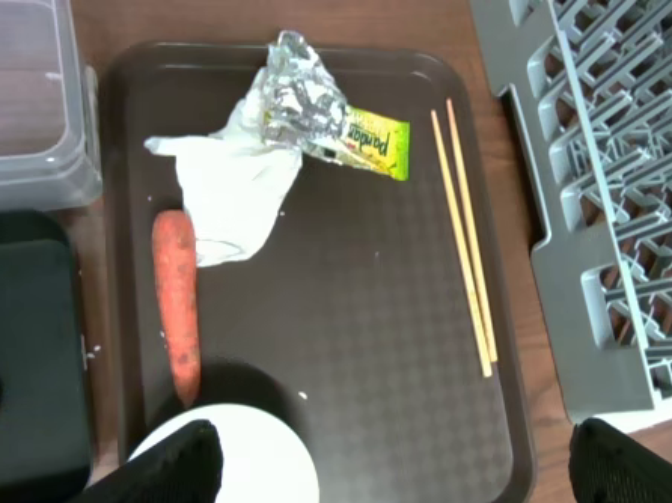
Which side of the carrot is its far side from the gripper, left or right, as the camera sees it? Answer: left
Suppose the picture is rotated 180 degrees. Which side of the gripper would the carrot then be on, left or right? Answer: right
